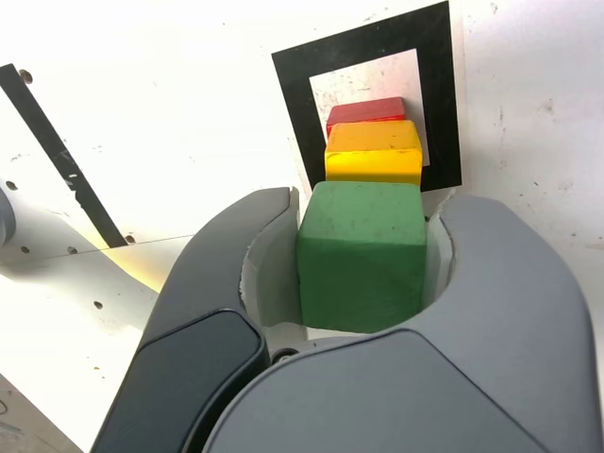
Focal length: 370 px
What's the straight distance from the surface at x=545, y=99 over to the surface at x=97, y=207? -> 320mm.
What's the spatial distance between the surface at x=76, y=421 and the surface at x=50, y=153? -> 426mm.
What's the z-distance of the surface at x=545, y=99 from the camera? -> 203mm.
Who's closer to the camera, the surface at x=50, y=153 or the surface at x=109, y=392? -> The surface at x=50, y=153.
